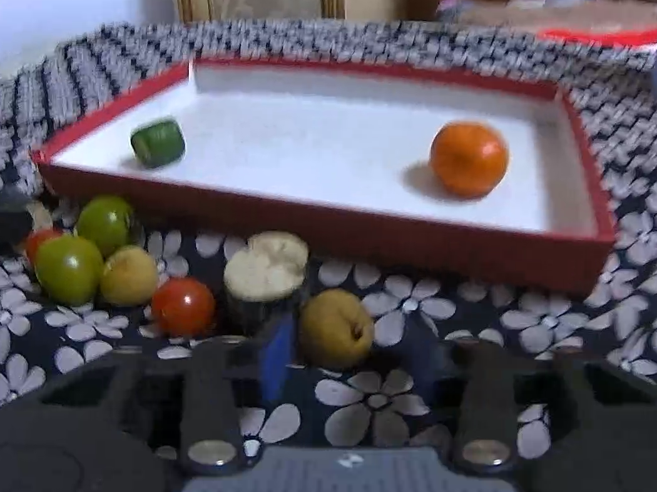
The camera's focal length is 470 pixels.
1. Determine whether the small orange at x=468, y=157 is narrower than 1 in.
No.
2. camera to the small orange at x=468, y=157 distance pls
9.4 in.
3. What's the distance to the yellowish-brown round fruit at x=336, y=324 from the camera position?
6.4 in.
